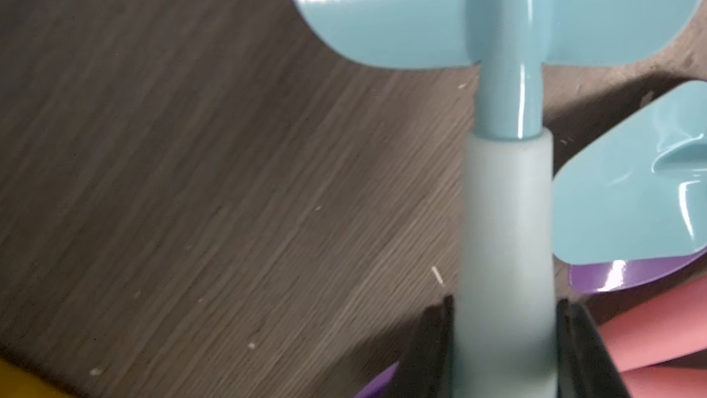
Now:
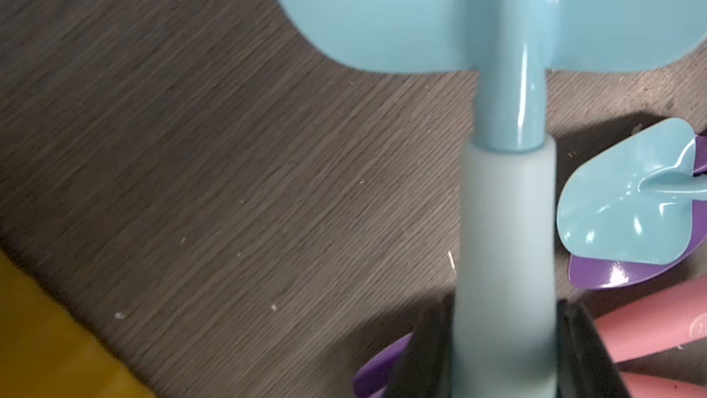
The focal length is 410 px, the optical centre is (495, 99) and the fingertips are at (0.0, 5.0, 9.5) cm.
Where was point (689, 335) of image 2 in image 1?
out of view
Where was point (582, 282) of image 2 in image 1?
[586, 289]
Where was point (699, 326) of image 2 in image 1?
out of view
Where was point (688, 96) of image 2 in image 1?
out of view
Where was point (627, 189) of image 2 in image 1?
[638, 172]
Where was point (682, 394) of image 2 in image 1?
out of view
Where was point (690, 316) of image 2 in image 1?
out of view
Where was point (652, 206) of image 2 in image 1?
[671, 188]
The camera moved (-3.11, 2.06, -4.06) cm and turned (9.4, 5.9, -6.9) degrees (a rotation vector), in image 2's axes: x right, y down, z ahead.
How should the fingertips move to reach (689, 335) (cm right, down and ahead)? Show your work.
In image 1: out of view, so can't triangulate
Depth ≈ 20.1 cm
Right of the camera ≈ 9.5 cm
Down from the camera ≈ 10.9 cm
From the fingertips = (right, down, depth) - fingertips = (9.5, 10.9, 20.1) - (0.0, 5.0, 9.5) = (9.5, 5.9, 10.6) cm
Would closing now pinch that exact spot? no
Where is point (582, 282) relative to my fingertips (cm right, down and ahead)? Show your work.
In image 1: (586, 289)
Lens distortion: small
Without the rotation = (586, 289) rotated by (-9.4, -5.9, 6.9) degrees = (520, 383)
Parallax in y = 383 - 282 = 101 px
Pixels from centre = 383 - 99 = 284 px
Depth = (focal length * move down - pixels from centre * move ahead) / parallax = (410 * 2.06 - 284 * (-4.06)) / 101 = (844.6 - (-1153.04)) / 101 = 1997.64 / 101 = 19.8 cm
Right of the camera ≈ 4.2 cm
Down from the camera ≈ 8.3 cm
From the fingertips = (right, down, depth) - fingertips = (4.2, 8.3, 19.8) - (0.0, 5.0, 9.5) = (4.2, 3.3, 10.3) cm
Would closing now pinch that exact spot? no
